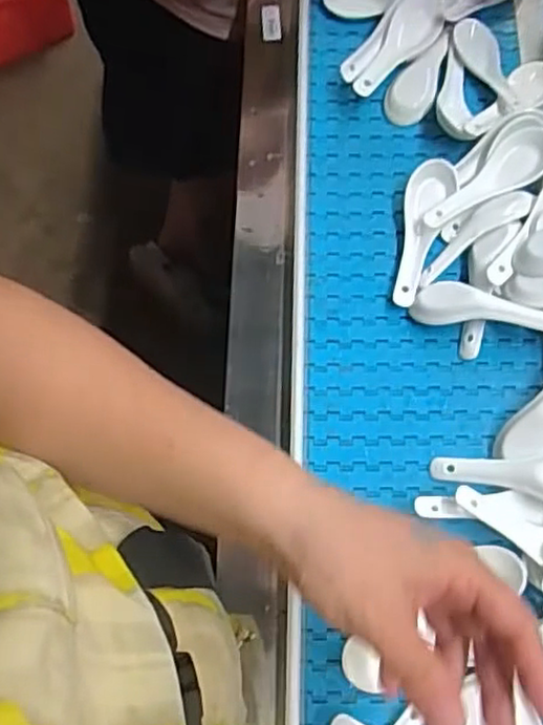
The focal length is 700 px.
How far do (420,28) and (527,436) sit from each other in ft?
1.29

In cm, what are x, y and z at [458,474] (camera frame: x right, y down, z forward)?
(13.2, 7.9, 48.1)

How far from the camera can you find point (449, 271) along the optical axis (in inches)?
22.00

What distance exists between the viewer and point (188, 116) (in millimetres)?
802

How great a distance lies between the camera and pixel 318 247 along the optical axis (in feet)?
1.91

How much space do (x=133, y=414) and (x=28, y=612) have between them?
4.88 inches

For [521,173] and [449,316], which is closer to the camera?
[449,316]

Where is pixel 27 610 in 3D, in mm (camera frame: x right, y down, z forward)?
(-70, 72, 206)

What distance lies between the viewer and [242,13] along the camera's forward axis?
27.69 inches

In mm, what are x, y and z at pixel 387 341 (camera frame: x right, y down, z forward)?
(90, -16, 541)

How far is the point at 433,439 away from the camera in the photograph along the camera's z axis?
506 mm

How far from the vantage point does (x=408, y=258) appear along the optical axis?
557mm

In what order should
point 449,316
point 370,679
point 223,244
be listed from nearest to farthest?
point 370,679 → point 449,316 → point 223,244

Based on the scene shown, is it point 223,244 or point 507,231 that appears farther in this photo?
point 223,244

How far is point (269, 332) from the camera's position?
0.54 meters

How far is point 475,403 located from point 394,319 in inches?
3.58

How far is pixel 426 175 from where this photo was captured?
0.58 meters

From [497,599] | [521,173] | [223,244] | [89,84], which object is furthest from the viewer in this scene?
[89,84]

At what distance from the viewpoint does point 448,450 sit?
50.2cm

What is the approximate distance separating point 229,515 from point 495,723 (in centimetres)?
14.9

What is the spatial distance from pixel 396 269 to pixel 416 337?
2.44 inches

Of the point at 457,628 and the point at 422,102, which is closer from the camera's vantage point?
the point at 457,628

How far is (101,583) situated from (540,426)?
326 millimetres
